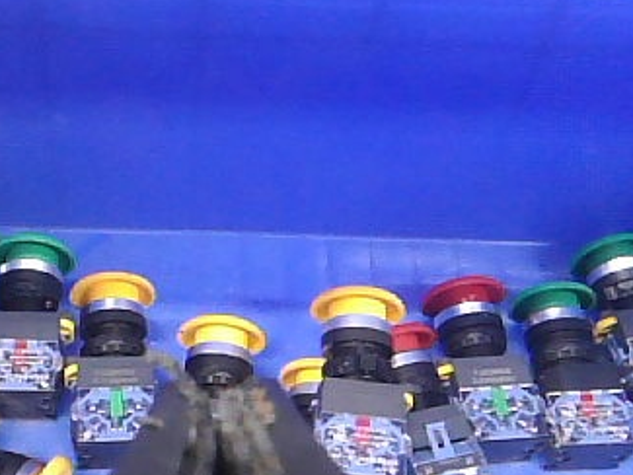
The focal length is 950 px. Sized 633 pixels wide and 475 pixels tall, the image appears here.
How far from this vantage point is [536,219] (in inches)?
18.97

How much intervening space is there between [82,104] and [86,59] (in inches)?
1.00

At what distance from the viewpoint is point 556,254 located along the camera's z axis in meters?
0.495

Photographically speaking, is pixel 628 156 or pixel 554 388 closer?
pixel 554 388

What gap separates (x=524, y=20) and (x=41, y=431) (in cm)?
25.8

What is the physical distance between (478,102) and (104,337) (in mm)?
187

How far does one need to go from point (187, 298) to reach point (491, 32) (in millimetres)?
181

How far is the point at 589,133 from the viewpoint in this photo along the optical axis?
437 mm

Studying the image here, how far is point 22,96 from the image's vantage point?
0.388 meters

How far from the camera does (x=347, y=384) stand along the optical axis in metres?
0.370

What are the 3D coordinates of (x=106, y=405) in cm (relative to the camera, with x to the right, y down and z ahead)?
(-8.5, 6.8, 38.0)

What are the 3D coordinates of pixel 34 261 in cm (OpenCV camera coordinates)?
(-12.4, 1.1, 41.0)

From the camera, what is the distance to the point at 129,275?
0.411 meters

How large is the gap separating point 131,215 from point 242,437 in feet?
1.199

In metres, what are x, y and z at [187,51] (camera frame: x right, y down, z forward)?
(-0.051, -0.074, 0.378)

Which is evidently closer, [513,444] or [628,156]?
[513,444]

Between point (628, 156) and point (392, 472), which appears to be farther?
point (628, 156)

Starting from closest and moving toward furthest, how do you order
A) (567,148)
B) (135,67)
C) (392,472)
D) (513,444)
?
1. (392,472)
2. (135,67)
3. (513,444)
4. (567,148)

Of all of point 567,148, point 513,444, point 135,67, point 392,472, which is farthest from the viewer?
point 567,148

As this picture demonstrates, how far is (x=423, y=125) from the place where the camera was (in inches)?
16.65

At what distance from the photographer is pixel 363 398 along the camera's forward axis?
1.206 ft

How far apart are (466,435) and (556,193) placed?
5.34 inches

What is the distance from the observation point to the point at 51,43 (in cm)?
36.9
